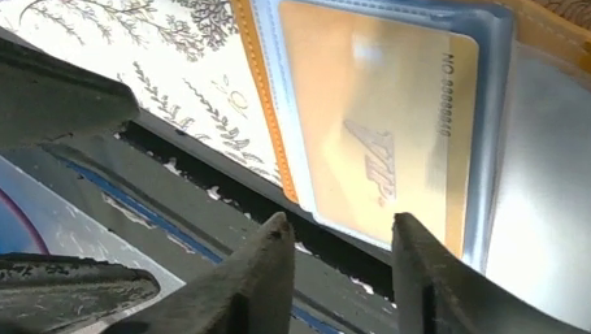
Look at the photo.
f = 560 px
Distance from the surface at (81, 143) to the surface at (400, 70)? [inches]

9.7 inches

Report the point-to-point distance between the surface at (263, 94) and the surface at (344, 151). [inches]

1.5 inches

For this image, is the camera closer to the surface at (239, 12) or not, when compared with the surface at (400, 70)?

No

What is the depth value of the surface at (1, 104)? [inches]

6.1 inches

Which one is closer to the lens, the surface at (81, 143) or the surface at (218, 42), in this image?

The surface at (218, 42)

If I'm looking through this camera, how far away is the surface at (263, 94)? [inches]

7.5 inches

